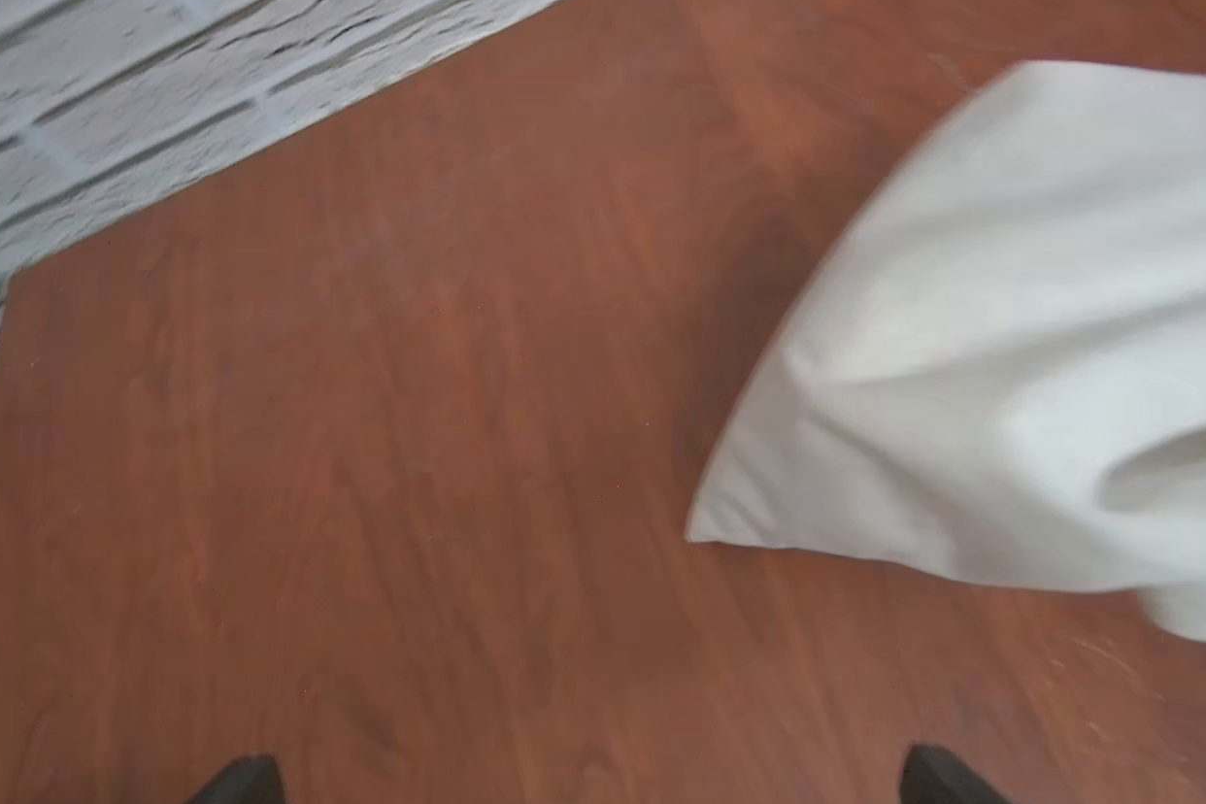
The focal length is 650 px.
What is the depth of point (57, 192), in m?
0.48
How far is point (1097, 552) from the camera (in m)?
0.15
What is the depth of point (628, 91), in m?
0.38
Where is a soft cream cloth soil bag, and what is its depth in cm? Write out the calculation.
Location: (1155, 351)
Endpoints: (1114, 587), (1154, 72)
Size in pixels = sqrt((1154 - 1114)^2 + (587 - 72)^2) = 517 px
True size ≈ 13.0 cm
Depth = focal length * true size / size in pixels = 650 * 13.0 / 517 = 16.3 cm
